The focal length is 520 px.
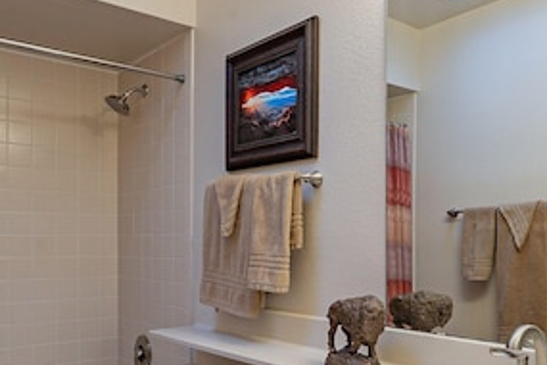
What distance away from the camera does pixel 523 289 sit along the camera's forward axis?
3.74 ft

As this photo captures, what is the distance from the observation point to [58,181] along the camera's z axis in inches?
112

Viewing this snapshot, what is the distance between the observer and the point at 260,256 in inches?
65.5

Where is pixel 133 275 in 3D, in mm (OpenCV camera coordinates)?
(-731, 506, 2765)

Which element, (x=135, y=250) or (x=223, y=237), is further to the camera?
(x=135, y=250)

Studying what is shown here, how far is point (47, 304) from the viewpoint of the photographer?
2.72 metres

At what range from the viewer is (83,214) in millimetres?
2894

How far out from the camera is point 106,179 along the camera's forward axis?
117 inches

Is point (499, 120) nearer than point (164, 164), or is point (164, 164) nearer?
point (499, 120)

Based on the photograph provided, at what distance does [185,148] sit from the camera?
2.36 meters

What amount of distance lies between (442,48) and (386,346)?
81 cm

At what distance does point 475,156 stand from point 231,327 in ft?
3.68

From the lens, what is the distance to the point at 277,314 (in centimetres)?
177

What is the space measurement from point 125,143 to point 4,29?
73cm

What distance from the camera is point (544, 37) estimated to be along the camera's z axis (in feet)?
3.90

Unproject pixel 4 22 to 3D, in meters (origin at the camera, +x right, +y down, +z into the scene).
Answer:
(-1.14, -0.67, 2.43)

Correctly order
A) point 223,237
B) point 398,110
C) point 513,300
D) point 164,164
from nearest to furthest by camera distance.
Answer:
point 513,300 < point 398,110 < point 223,237 < point 164,164

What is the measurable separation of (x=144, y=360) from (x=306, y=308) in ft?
4.08

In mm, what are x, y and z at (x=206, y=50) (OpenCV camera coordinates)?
(-274, -534, 2308)

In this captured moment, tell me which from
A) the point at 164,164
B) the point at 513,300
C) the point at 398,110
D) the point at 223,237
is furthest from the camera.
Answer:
the point at 164,164

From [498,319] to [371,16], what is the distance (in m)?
0.93

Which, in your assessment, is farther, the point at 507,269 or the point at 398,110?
the point at 398,110

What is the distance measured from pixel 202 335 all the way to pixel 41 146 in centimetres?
147
